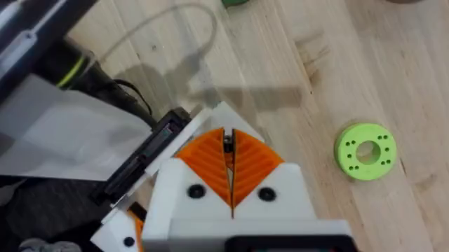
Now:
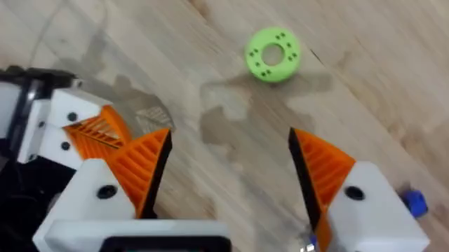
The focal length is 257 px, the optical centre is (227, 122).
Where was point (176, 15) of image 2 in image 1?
[285, 71]
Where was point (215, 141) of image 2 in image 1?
hidden
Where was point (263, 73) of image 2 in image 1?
[351, 167]
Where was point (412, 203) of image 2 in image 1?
out of view
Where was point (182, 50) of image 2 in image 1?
[275, 108]
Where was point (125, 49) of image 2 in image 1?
[216, 83]
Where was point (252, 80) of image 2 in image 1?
[332, 166]
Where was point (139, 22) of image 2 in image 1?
[244, 63]
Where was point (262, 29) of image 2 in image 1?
[364, 120]
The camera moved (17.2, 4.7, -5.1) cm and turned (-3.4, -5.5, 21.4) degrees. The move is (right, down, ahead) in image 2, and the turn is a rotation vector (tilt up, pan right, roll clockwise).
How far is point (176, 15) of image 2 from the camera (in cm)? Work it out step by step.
In image 1: (285, 71)
Lens distortion: small
With the camera's turn undone = (285, 71) rotated by (3.4, 5.5, -21.4) degrees = (285, 31)
Parallax in x = 285 − 176 = 109 px
Pixels from centre = 285 − 227 = 58 px
Depth = (focal length × move right − pixels from centre × move ahead) ÷ parallax = (257 × 17.2 − 58 × (-5.1)) ÷ 109 = (4420.4 − (-295.8)) ÷ 109 = 4716.2 ÷ 109 = 43.3 cm
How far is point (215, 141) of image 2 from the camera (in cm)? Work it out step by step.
In image 1: hidden, so can't triangulate
Depth by eye ≈ 46.3 cm
